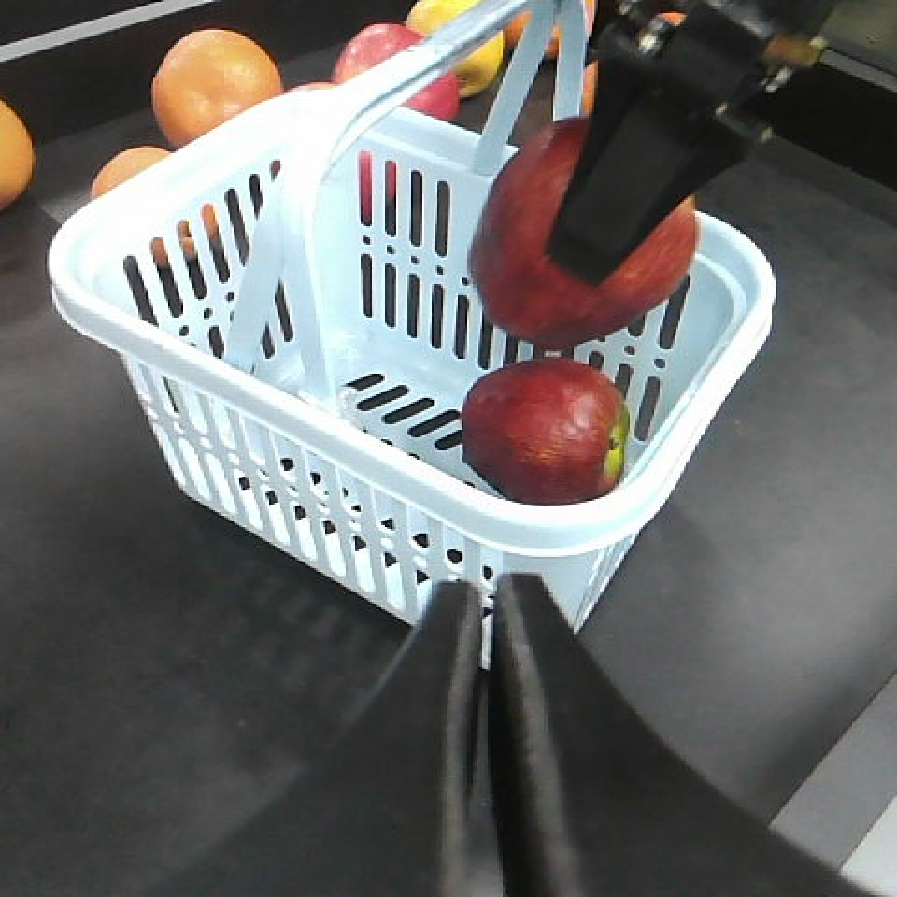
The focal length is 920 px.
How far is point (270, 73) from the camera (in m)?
0.67
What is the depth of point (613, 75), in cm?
25.6
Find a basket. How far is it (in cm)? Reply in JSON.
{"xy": [365, 494], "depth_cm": 33.8}
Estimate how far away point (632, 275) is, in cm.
34.0
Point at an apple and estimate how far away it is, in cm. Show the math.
Position in the image: (542, 419)
Opposite edges: (462, 430), (628, 430)
Apparent size = 628 − 462 = 166 px
Actual size ≈ 8.1 cm
Depth = focal length × actual size / apparent size = 920 × 8.1 / 166 = 44.9 cm
